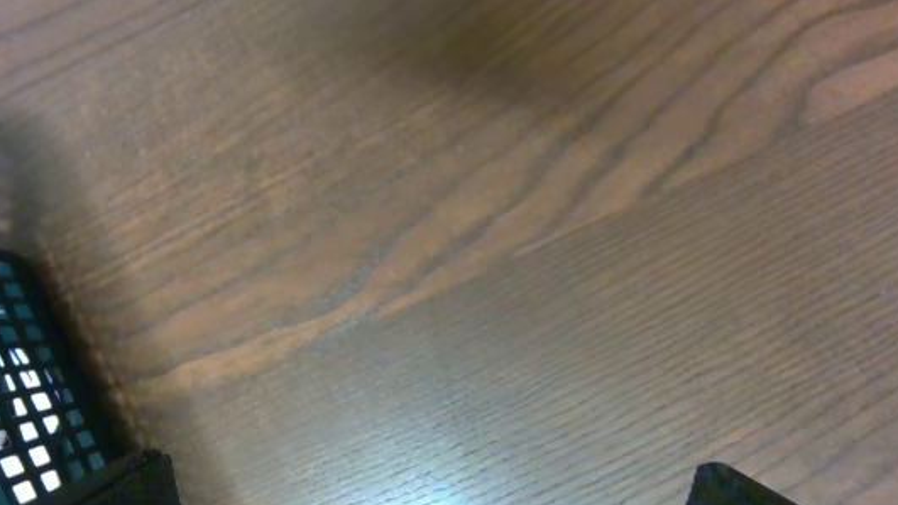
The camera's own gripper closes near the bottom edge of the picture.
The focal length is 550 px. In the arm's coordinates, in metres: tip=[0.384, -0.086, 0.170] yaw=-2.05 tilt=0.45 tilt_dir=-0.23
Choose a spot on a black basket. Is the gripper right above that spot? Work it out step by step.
Black basket: pixel (29, 424)
Where the gripper would land: (472, 372)
Error right in the image ≈ -0.196 m
Error up in the image ≈ -0.022 m
Image right, in the arm's axes = (cos(yaw), sin(yaw)) = (cos(-2.05), sin(-2.05)) = (-0.461, -0.887)
Image up, in the arm's axes = (-sin(yaw), cos(yaw)) = (0.887, -0.461)
Move = error right × image right + error up × image up = -0.196 × (-0.461, -0.887) + (-0.022) × (0.887, -0.461) = (0.071, 0.184) m
Target = tip + move = (0.384, -0.086) + (0.071, 0.184) = (0.455, 0.098) m
Length of the move = √(0.071² + 0.184²) = 0.197 m
Lined up (within 0.02 m)? 0.197 ≥ 0.02, so no
